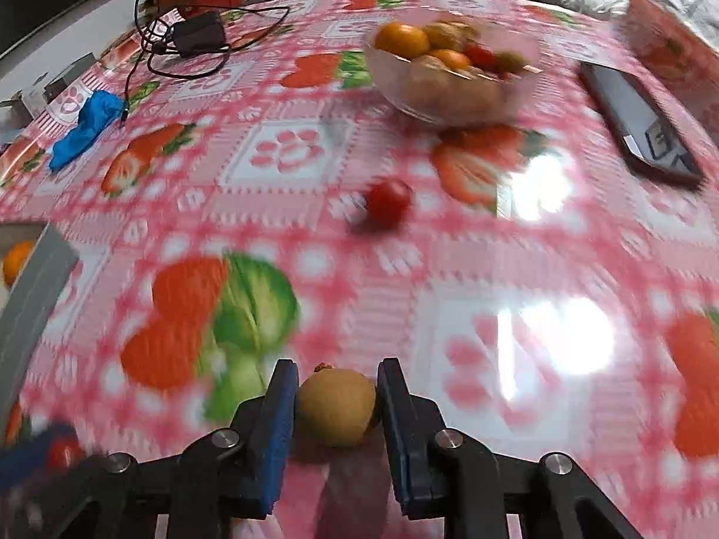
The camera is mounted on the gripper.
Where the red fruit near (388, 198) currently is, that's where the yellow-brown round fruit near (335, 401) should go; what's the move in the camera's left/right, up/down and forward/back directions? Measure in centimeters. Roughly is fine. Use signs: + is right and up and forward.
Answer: 2, 7, 5
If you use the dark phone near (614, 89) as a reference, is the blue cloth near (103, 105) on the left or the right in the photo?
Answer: left
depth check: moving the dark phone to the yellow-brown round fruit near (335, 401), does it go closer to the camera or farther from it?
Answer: closer
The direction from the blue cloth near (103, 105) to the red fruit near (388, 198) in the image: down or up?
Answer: down
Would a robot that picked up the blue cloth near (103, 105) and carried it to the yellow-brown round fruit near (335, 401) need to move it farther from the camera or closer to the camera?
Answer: closer
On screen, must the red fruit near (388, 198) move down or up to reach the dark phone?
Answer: up
